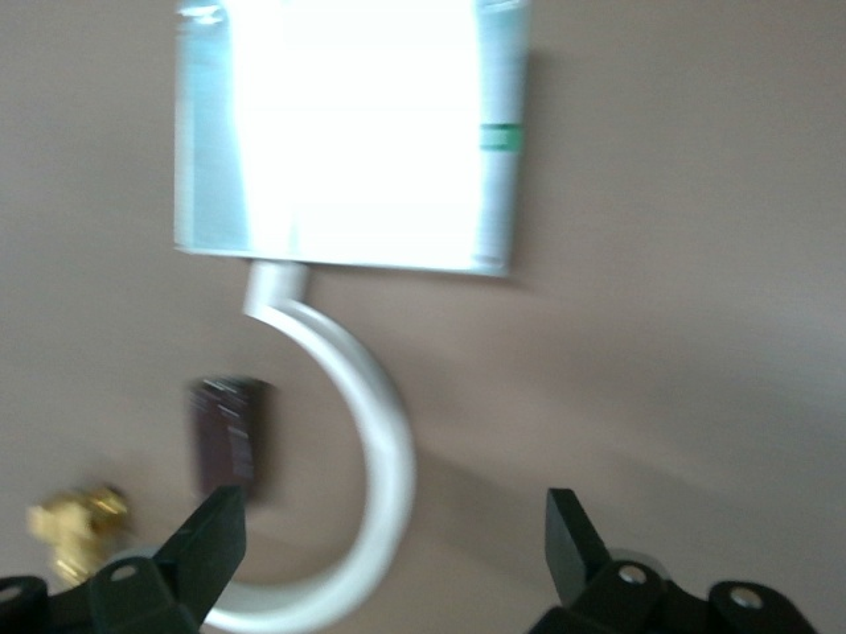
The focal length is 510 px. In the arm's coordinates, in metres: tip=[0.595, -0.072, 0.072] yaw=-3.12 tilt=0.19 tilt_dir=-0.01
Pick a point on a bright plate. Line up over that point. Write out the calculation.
Bright plate: at (350, 131)
Spot straight below the gripper: (435, 444)
Offset right in the image ≈ -0.022 m
Offset up in the image ≈ 0.131 m
Image right, in the arm's axes = (cos(yaw), sin(yaw)) = (cos(-3.12), sin(-3.12)) = (-1.000, -0.022)
Image up, in the arm's axes = (-sin(yaw), cos(yaw)) = (0.022, -1.000)
Move = offset right × image right + offset up × image up = -0.022 × (-1.000, -0.022) + 0.131 × (0.022, -1.000) = (0.025, -0.131) m
Goal = tip + move = (0.595, -0.072) + (0.025, -0.131) = (0.620, -0.203) m
Distance to move = √(0.025² + (-0.131)²) = 0.133 m
Lined up to begin with (within 0.02 m)? 0.133 ≥ 0.02, so no
